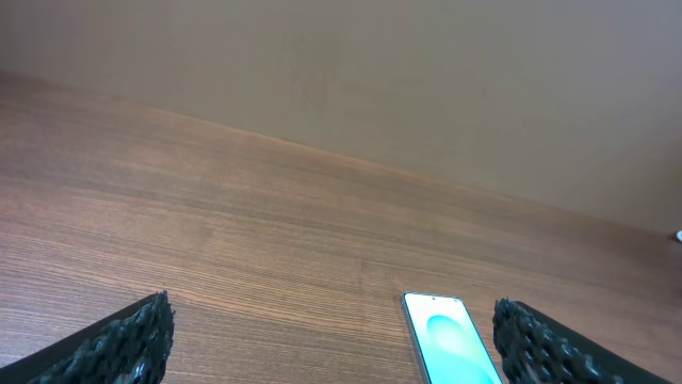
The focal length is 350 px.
### How far is the spot at (126, 257) from where the picture was taken?
30.2 cm

### i need the depth for the spot at (492, 142)
62.0 cm

### Compared with the spot at (74, 170), is the spot at (92, 95) closer to the camera? Yes or no?
no

### How far off is the spot at (389, 331) from whoever took this picture?
31.4 cm

### The spot at (141, 132) vs the spot at (134, 226), which is nearer the lens?
the spot at (134, 226)

### distance the spot at (74, 170) and the spot at (141, 132)
12.7 cm

### What's the spatial distance between the spot at (126, 257) and the spot at (92, 95)?
39.6 cm

